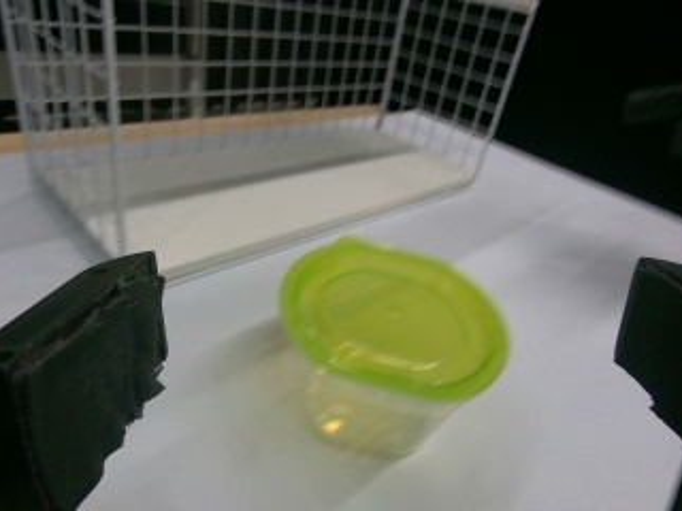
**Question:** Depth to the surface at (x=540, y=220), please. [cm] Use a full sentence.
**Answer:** In camera coordinates, the surface at (x=540, y=220) has a depth of 49.7 centimetres.

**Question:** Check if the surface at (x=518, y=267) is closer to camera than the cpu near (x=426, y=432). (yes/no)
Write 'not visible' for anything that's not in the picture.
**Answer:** not visible

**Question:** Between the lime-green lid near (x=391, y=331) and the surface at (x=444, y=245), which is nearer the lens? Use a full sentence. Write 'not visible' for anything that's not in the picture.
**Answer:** Depth-wise, of the surface at (x=444, y=245) and the lime-green lid near (x=391, y=331), the nearer is the lime-green lid near (x=391, y=331).

